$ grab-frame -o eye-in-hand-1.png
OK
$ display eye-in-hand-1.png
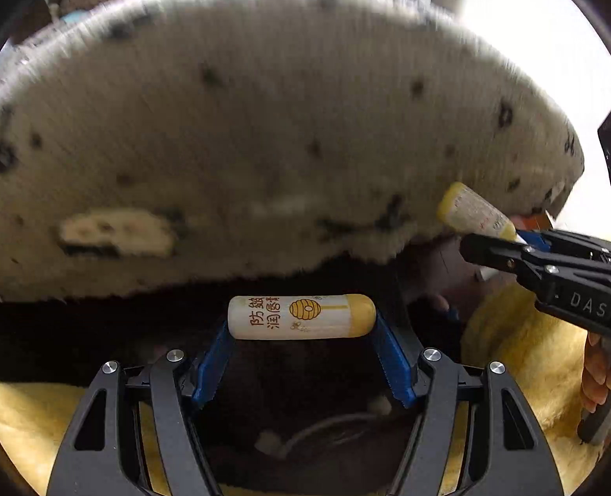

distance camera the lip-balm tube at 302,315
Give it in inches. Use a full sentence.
The distance between the lens and the lip-balm tube at 302,315 is 3.9 in.
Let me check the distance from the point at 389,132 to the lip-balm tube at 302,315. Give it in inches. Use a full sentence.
The point at 389,132 and the lip-balm tube at 302,315 are 4.1 in apart.
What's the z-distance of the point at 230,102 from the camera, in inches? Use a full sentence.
The camera is separated from the point at 230,102 by 3.2 in.
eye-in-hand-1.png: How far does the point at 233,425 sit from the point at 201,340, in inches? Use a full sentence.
The vector from the point at 201,340 to the point at 233,425 has a length of 15.8 in.
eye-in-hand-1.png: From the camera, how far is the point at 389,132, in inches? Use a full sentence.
The depth of the point at 389,132 is 4.5 in.
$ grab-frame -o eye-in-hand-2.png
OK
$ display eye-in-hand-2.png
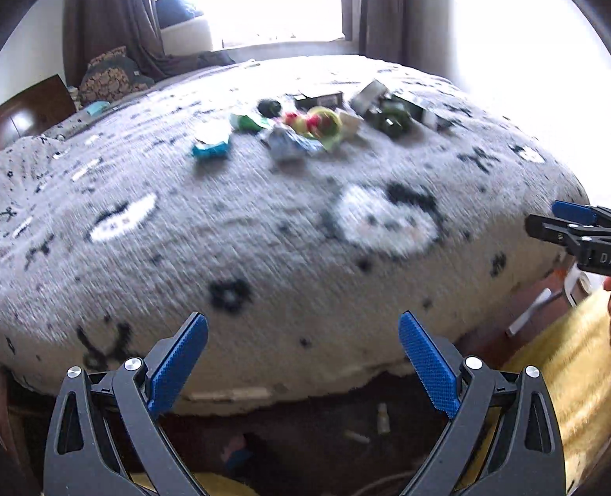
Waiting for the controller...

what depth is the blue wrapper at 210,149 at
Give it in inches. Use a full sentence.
The distance between the lens and the blue wrapper at 210,149 is 9.3 in.
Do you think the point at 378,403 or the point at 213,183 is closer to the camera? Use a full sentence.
The point at 378,403 and the point at 213,183 differ in depth, and the closer of them is the point at 213,183.
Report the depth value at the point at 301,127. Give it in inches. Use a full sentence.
The distance from the camera to the point at 301,127 is 9.8 in.
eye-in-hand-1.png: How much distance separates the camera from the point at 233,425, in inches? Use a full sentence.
From where the picture was taken, the point at 233,425 is about 13.4 in away.
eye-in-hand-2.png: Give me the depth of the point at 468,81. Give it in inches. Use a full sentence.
Looking through the camera, the point at 468,81 is about 40.3 in away.
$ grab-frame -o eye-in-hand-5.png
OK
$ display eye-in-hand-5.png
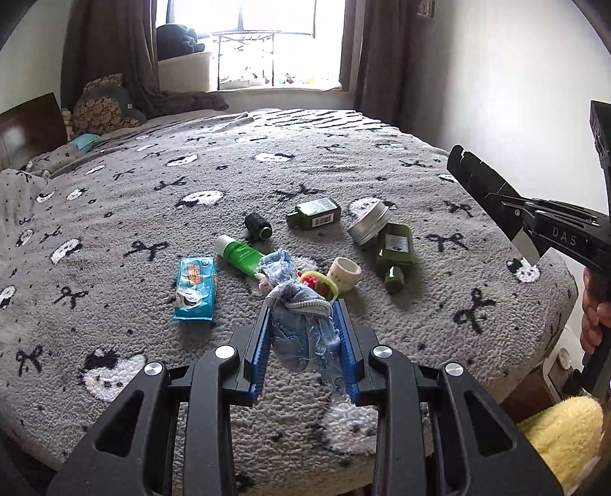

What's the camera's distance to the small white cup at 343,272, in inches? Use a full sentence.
The camera is separated from the small white cup at 343,272 by 10.3 in.
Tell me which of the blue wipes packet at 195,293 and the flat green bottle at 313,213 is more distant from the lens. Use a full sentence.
In terms of distance to the camera, between the blue wipes packet at 195,293 and the flat green bottle at 313,213 the larger belongs to the flat green bottle.
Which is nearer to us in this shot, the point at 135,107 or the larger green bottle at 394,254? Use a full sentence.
Looking at the point at 135,107 and the larger green bottle at 394,254, the camera sits closer to the larger green bottle at 394,254.
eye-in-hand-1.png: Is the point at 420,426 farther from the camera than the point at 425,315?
No
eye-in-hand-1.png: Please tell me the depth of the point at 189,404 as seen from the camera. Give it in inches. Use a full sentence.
The distance between the lens and the point at 189,404 is 2.2 in.
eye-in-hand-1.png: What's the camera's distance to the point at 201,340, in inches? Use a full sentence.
The camera is separated from the point at 201,340 by 3.3 in.
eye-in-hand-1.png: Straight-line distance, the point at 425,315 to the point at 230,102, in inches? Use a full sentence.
The point at 230,102 lies at a distance from the point at 425,315 of about 20.8 in.
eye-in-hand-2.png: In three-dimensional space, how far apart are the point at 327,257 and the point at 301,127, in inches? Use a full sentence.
As the crow flies, the point at 327,257 to the point at 301,127 is 6.6 in.
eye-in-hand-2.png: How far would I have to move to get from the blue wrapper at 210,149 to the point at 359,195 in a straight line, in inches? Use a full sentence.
The Euclidean distance from the blue wrapper at 210,149 to the point at 359,195 measures 6.7 in.
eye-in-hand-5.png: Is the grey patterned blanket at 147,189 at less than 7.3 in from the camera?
No
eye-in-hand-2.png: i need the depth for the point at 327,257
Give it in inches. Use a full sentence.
The point at 327,257 appears at a camera distance of 6.4 in.
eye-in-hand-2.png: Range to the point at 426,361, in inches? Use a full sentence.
From the lens, the point at 426,361 is about 3.2 in away.
